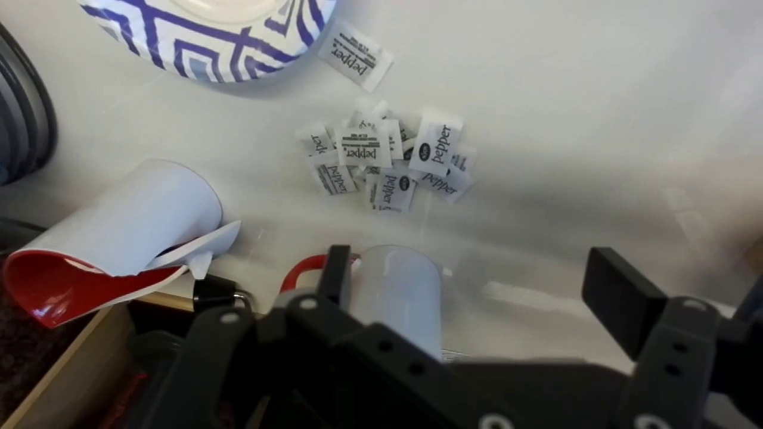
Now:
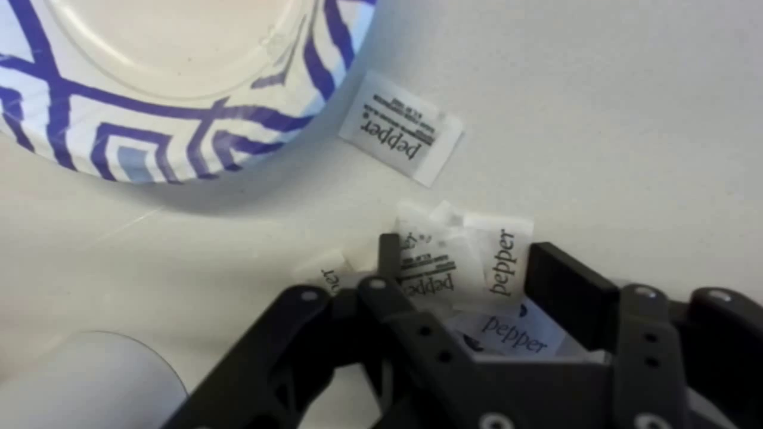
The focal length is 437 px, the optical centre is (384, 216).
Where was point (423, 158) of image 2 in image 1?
[368, 75]
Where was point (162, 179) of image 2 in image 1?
[215, 80]
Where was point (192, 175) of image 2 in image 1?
[232, 80]
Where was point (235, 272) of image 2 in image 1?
[251, 132]
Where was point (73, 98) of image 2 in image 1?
[156, 20]
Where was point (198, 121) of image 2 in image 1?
[233, 44]
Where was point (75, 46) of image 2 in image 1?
out of view
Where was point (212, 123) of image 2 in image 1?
[243, 48]
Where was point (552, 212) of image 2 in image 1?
[441, 115]
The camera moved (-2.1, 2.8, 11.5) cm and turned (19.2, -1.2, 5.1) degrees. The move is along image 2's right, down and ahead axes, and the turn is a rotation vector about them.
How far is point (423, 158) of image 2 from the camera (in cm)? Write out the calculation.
In image 1: (368, 75)
Lens distortion: small
Corrected for the turn = (368, 75) rotated by (-19.2, 1.2, -5.1) degrees = (372, 227)
Parallax in y = 227 − 158 = 69 px
Pixels from centre = 227 − 216 = 11 px
Depth = (focal length × move down − pixels from centre × move ahead) / parallax = (437 × 2.8 − 11 × 11.5) / 69 = (1223.6 − 126.5) / 69 = 1097.1 / 69 = 15.9 cm
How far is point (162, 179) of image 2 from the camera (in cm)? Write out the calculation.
In image 1: (215, 80)
Lens distortion: small
Corrected for the turn = (215, 80) rotated by (-19.2, 1.2, -5.1) degrees = (227, 245)
Parallax in y = 245 − 179 = 66 px
Pixels from centre = 245 − 216 = 29 px
Depth = (focal length × move down − pixels from centre × move ahead) / parallax = (437 × 2.8 − 29 × 11.5) / 66 = (1223.6 − 333.5) / 66 = 890.1 / 66 = 13.5 cm
